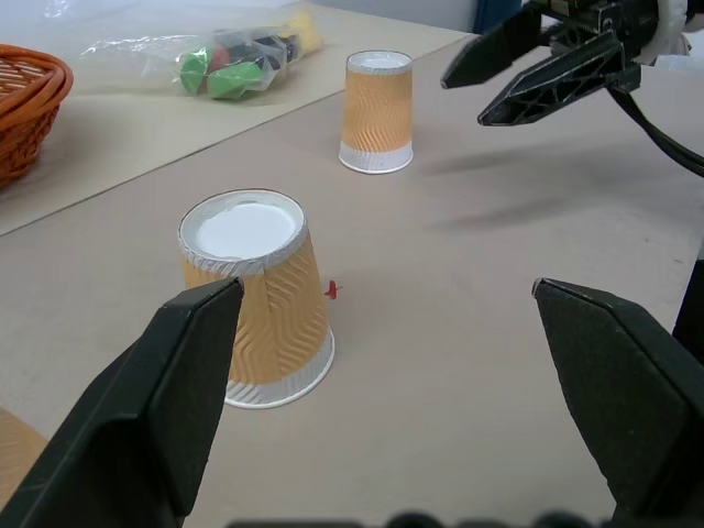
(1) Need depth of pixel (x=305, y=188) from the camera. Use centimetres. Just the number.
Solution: 34.7
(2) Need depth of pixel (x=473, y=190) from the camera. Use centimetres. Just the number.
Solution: 34.6
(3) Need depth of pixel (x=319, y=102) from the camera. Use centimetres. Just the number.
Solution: 47.4
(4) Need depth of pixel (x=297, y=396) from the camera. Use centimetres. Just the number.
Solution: 20.6
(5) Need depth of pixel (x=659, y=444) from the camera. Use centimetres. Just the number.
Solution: 6.3
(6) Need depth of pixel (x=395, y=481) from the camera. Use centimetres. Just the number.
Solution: 17.7
